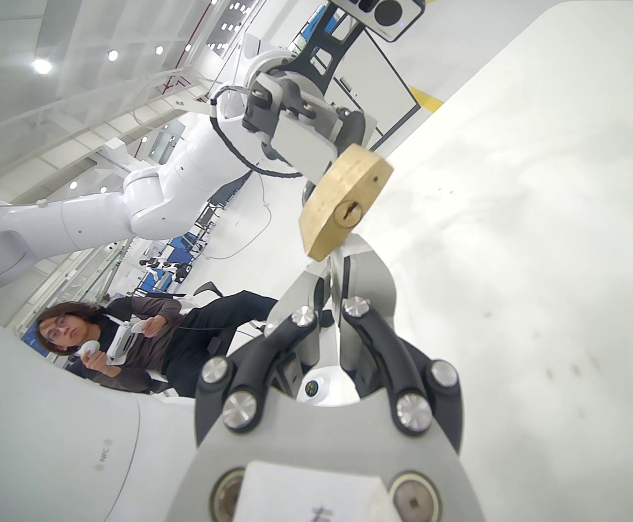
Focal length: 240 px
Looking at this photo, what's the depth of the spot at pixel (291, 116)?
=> 0.141 m
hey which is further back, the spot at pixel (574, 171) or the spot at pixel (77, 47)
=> the spot at pixel (77, 47)
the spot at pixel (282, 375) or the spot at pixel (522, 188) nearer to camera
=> the spot at pixel (282, 375)
